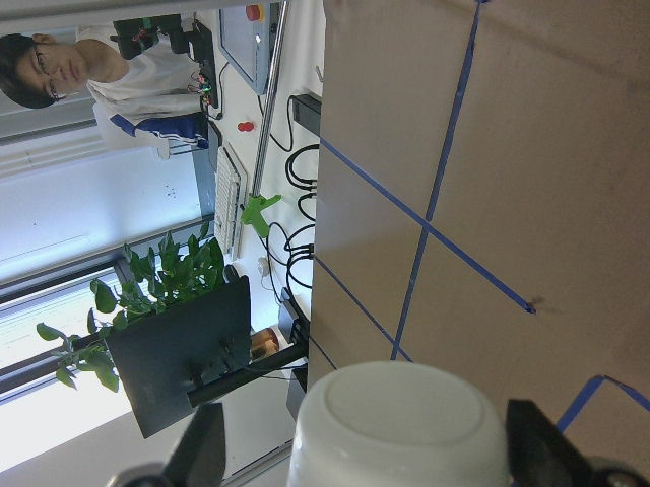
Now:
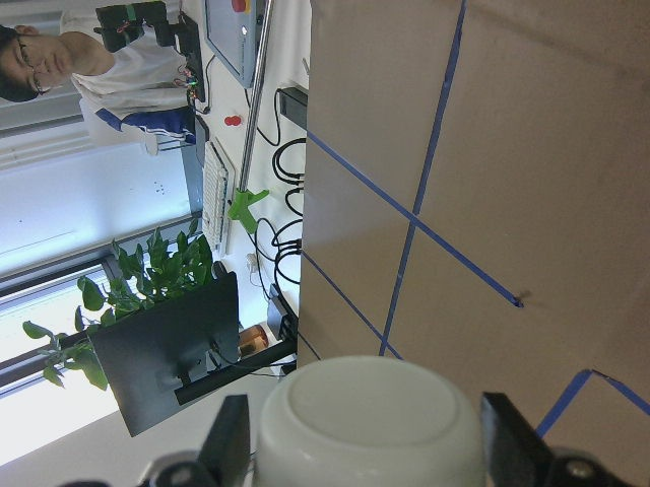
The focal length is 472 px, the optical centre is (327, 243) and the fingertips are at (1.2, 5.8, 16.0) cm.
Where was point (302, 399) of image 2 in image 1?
[337, 401]
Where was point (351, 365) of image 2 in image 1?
[381, 370]
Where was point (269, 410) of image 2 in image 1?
[307, 411]
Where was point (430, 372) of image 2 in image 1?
[454, 377]
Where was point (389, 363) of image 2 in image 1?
[417, 369]
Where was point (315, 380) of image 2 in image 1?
[348, 384]
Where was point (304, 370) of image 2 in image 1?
[335, 375]
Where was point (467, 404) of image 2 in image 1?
[491, 407]
